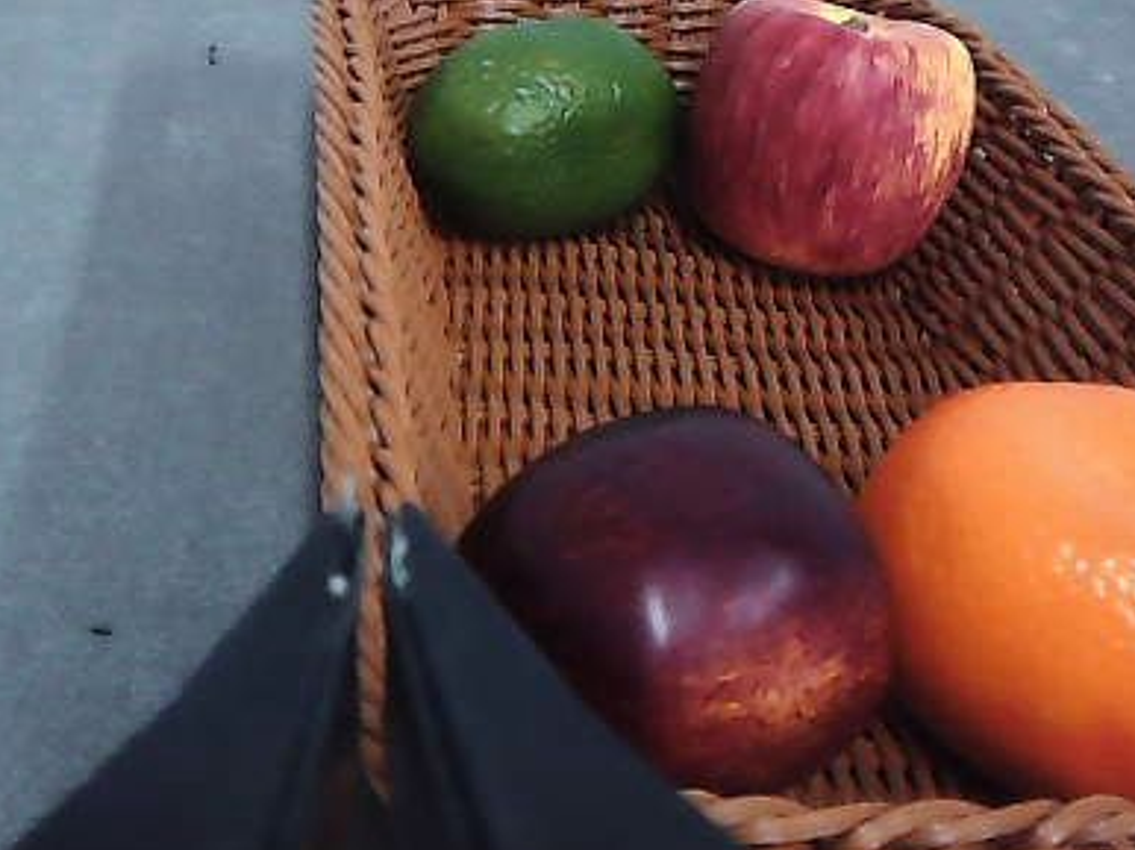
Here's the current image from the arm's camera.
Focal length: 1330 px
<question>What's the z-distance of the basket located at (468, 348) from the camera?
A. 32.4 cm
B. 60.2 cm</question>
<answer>A.</answer>
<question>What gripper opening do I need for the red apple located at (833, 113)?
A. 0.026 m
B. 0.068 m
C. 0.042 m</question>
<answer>B.</answer>
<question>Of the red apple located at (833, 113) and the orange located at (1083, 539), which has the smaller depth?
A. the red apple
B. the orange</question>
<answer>B.</answer>
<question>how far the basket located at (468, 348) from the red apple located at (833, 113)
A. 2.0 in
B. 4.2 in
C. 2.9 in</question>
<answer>B.</answer>
